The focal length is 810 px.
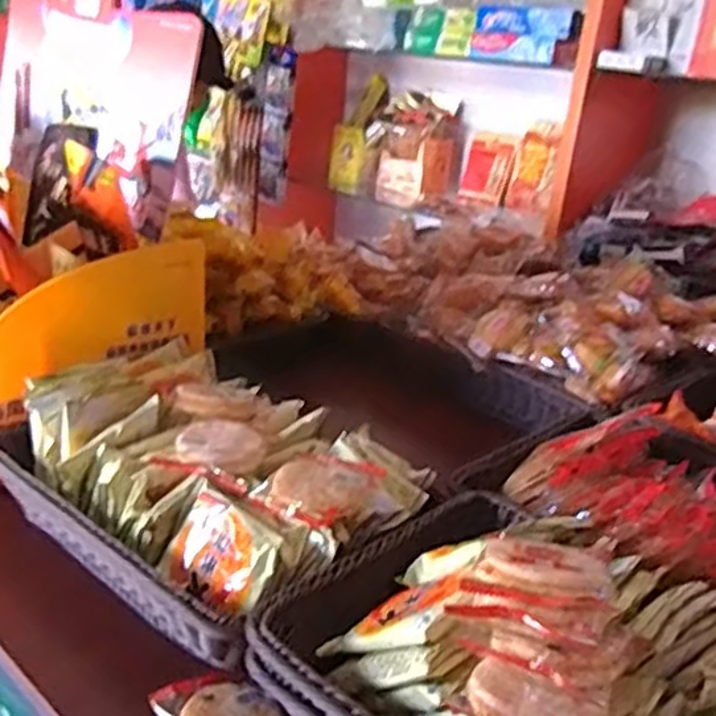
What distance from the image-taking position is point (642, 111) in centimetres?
171.2

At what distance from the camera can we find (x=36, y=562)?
0.748m

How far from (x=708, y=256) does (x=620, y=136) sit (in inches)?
12.86

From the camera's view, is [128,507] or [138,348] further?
[138,348]

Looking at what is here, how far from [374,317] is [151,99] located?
1.460 feet

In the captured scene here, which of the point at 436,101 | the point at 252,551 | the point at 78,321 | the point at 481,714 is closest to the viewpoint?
the point at 481,714

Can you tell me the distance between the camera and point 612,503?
742 mm

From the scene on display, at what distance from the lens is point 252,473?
2.308 feet

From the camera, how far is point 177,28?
929 millimetres

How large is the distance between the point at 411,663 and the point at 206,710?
17.2cm

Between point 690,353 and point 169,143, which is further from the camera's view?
point 690,353

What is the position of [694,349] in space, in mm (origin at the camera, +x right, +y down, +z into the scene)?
(477, -9, 1185)

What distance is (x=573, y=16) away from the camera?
1648 millimetres

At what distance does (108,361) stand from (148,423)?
0.131 m

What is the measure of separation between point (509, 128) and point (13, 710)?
1.714m

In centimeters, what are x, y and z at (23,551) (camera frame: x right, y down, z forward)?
(-32.6, 18.9, 76.2)

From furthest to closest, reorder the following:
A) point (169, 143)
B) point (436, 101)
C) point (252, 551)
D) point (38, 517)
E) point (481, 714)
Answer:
point (436, 101) > point (169, 143) > point (38, 517) > point (252, 551) > point (481, 714)

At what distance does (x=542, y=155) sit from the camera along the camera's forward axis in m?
1.982

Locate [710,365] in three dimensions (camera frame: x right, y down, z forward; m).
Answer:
(0.491, 0.013, 1.166)

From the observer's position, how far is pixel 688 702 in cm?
48.0

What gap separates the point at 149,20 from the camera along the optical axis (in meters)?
0.965

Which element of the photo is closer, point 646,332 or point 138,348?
point 138,348

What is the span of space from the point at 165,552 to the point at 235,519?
81mm
